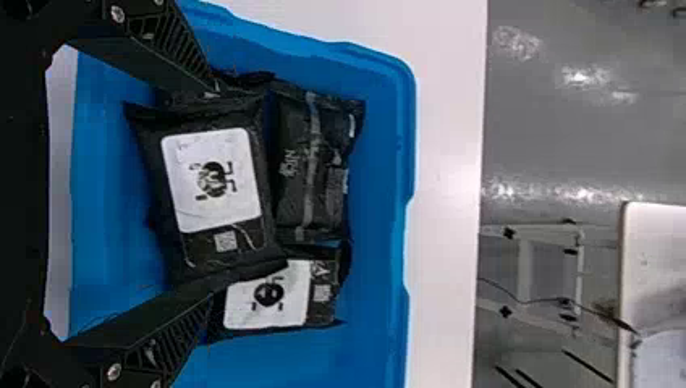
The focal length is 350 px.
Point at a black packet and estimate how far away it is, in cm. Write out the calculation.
Position in the image: (317, 125)
Endpoints: (311, 241), (318, 94)
Apparent size = sqrt((318 - 311)^2 + (241 - 94)^2) = 147 px
Actual size ≈ 13.3 cm
Depth = focal length * actual size / apparent size = 350 * 13.3 / 147 = 31.7 cm
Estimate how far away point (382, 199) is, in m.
0.319
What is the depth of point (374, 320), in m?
0.321
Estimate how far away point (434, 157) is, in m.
0.421
